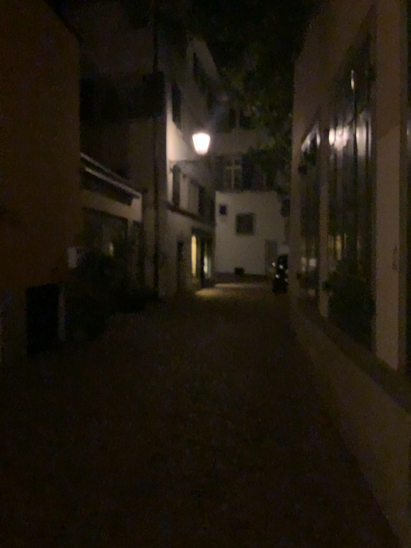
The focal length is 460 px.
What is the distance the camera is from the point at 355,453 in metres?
3.31

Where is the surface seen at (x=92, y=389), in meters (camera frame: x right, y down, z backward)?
(-1.21, 1.30, -4.97)

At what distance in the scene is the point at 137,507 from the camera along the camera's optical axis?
9.16 feet

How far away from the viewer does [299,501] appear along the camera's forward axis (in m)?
2.82

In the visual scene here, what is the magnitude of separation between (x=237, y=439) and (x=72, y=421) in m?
1.47

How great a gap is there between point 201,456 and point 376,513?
1.29 metres

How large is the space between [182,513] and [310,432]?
4.97ft

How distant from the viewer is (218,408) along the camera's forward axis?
4469 mm

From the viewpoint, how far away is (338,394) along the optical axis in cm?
403

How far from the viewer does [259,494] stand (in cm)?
290

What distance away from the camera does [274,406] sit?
451cm

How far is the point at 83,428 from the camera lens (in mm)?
3969

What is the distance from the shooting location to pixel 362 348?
124 inches

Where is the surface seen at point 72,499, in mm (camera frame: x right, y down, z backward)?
(-823, 1441, -2895)

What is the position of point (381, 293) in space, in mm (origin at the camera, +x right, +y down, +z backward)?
(1076, 154, -2828)
